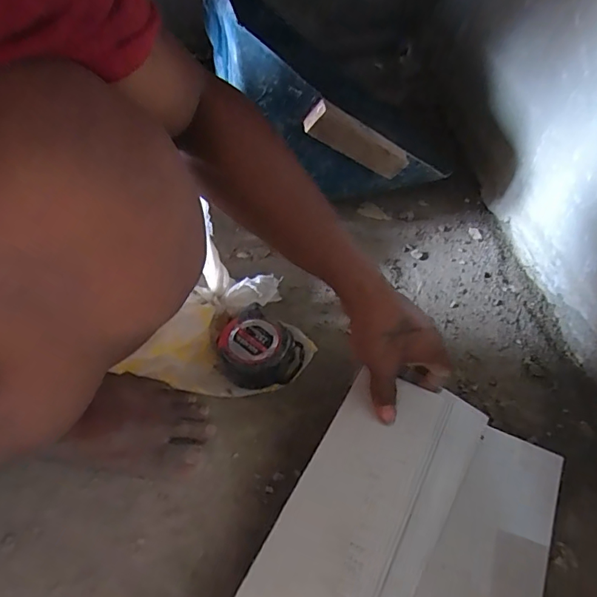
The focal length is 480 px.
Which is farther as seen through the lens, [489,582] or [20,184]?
[489,582]

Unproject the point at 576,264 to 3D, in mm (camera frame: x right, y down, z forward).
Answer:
(319, -39, 532)

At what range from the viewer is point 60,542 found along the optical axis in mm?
434

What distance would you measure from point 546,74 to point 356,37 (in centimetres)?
52.2

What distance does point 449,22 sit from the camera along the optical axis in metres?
0.84

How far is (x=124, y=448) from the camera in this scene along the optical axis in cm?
45.1

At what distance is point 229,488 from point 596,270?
1.433ft

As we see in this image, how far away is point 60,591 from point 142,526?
0.07 m

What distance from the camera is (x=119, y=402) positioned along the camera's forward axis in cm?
46.8

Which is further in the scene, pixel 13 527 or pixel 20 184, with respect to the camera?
pixel 13 527

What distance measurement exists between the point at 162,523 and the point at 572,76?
61.0 centimetres

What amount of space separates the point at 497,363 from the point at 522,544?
0.18 m

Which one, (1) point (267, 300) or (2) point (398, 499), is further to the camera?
(1) point (267, 300)

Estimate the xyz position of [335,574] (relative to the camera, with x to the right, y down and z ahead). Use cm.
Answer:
(2.6, 19.1, 35.0)

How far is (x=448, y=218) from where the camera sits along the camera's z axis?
0.70 meters

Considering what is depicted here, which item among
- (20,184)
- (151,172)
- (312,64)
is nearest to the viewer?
(20,184)

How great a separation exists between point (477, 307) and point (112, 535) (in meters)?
0.46

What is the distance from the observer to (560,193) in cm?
53.4

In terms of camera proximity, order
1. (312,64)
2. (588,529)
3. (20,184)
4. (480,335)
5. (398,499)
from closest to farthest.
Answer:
(20,184), (398,499), (588,529), (480,335), (312,64)

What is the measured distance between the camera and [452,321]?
1.908 ft

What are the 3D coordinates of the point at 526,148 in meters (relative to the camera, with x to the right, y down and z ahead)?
(0.293, -0.193, 0.588)

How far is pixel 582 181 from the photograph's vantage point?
493 mm

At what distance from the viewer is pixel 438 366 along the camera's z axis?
0.40 m
